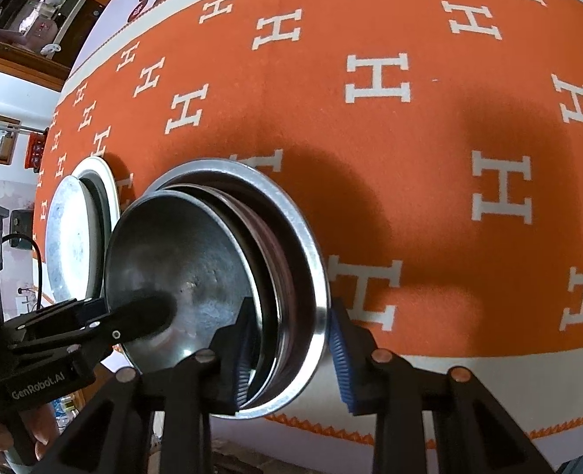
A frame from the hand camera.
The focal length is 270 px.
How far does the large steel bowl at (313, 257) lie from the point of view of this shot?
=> about 11.6 cm
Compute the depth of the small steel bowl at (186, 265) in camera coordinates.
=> about 14.5 cm
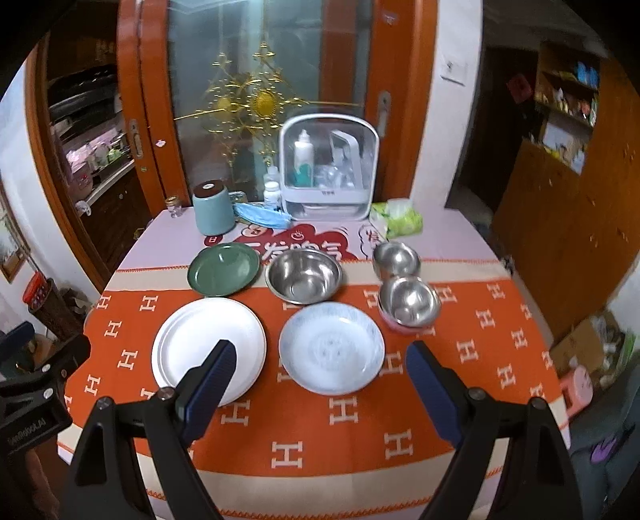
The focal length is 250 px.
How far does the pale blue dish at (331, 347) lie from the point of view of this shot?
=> about 41.8 cm
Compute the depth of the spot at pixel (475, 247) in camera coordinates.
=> about 65.4 cm
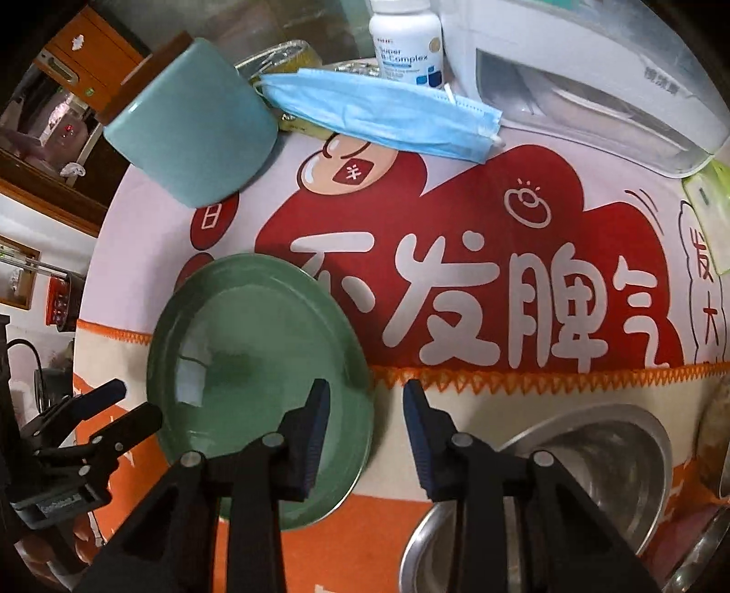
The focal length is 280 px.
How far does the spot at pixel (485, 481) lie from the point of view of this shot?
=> about 5.7 cm
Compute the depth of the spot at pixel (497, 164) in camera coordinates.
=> about 15.5 cm
